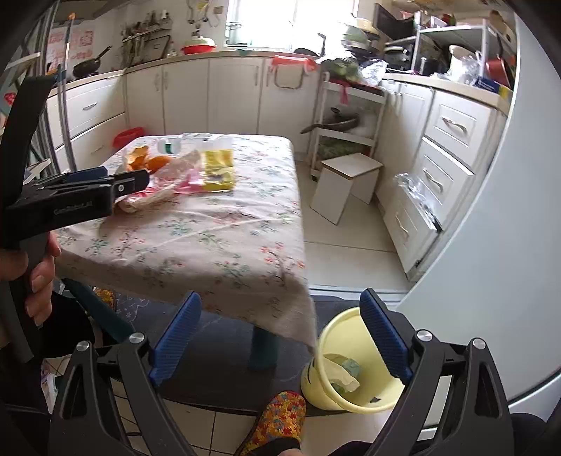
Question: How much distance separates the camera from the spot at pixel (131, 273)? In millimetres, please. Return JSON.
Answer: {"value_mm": 201}

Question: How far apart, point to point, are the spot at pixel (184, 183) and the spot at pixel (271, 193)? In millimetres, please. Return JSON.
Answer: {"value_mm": 142}

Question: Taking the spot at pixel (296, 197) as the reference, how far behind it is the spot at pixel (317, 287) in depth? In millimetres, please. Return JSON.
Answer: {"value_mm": 388}

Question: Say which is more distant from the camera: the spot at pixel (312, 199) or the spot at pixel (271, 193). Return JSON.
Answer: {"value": "spot at pixel (312, 199)"}

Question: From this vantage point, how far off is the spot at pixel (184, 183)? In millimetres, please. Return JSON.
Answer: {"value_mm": 315}

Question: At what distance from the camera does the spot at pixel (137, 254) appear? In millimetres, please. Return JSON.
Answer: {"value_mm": 213}

